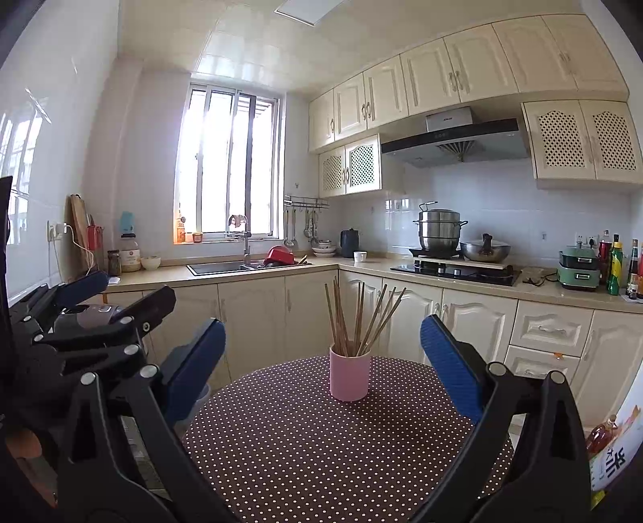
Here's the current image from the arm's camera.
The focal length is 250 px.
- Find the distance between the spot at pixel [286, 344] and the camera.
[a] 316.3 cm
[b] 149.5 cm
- [b] 149.5 cm
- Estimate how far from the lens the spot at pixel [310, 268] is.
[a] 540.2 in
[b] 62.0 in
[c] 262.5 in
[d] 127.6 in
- [b] 62.0 in
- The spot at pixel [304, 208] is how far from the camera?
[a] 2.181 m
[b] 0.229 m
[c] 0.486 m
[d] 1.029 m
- [a] 2.181 m
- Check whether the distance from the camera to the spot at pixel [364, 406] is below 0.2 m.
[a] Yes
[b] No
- [b] No
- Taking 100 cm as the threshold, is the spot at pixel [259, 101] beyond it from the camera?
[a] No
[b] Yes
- [b] Yes
